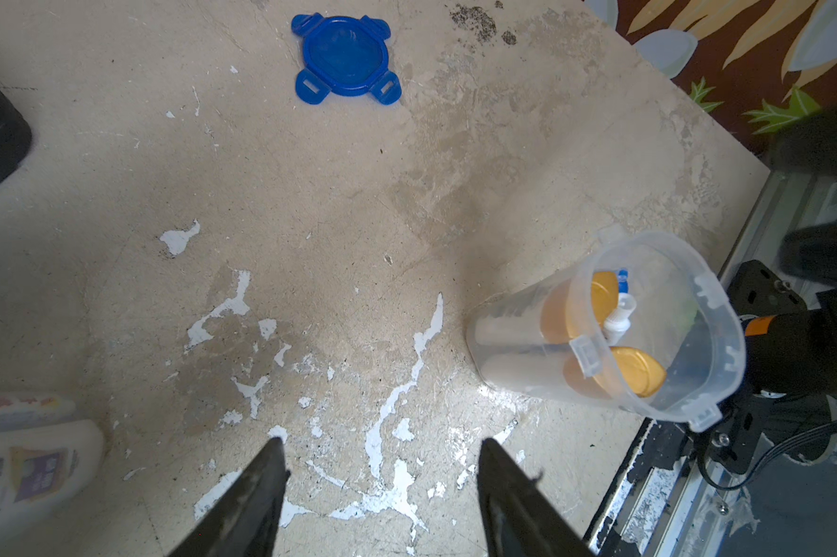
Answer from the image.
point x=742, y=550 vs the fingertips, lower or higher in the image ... lower
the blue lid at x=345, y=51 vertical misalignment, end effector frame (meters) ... 0.135 up
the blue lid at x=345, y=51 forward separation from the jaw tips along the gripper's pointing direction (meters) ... 0.319
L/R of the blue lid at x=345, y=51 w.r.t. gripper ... left
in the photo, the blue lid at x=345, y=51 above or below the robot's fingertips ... above
